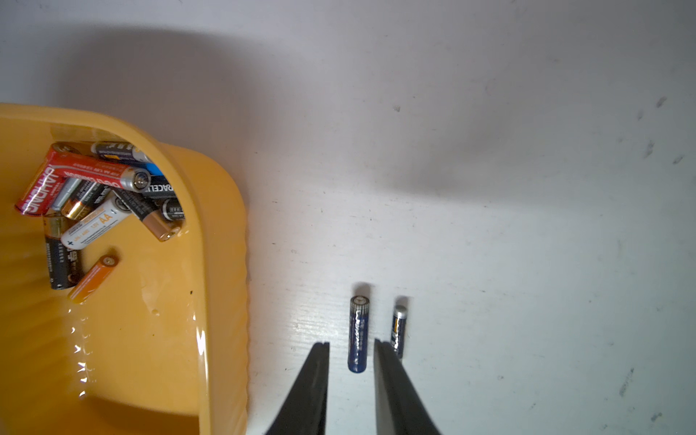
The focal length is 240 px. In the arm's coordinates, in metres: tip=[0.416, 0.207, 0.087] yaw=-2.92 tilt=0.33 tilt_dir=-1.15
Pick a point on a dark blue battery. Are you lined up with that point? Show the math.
Dark blue battery: at (359, 301)
Going straight down, the gripper lands at: (355, 279)
Gap right in the picture: about 0.003 m
Gap up in the picture: about -0.011 m
Picture right, in the arm's axes = (cos(yaw), sin(yaw)) = (cos(-2.92), sin(-2.92)) = (-0.976, -0.220)
Picture up, in the arm's axes = (-sin(yaw), cos(yaw)) = (0.220, -0.976)
Move = gap right * picture right + gap up * picture up = 0.003 * (-0.976, -0.220) + (-0.011) * (0.220, -0.976) = (-0.005, 0.010) m
Target = tip + move = (0.416, 0.207) + (-0.005, 0.010) = (0.411, 0.217) m
Distance to move = sqrt((-0.005)^2 + 0.010^2) = 0.011 m
Lined up (within 0.02 m)? 0.011 < 0.02, so yes
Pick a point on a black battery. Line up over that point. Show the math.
Black battery: at (63, 259)
Going straight down, the gripper lands at: (355, 279)
Gap right in the picture: about -0.202 m
Gap up in the picture: about 0.012 m
Picture right, in the arm's axes = (cos(yaw), sin(yaw)) = (cos(-2.92), sin(-2.92)) = (-0.976, -0.220)
Picture up, in the arm's axes = (-sin(yaw), cos(yaw)) = (0.220, -0.976)
Move = gap right * picture right + gap up * picture up = -0.202 * (-0.976, -0.220) + 0.012 * (0.220, -0.976) = (0.200, 0.033) m
Target = tip + move = (0.416, 0.207) + (0.200, 0.033) = (0.616, 0.240) m
Distance to move = sqrt(0.200^2 + 0.033^2) = 0.203 m
Already lined up (within 0.02 m)? 0.203 >= 0.02, so no
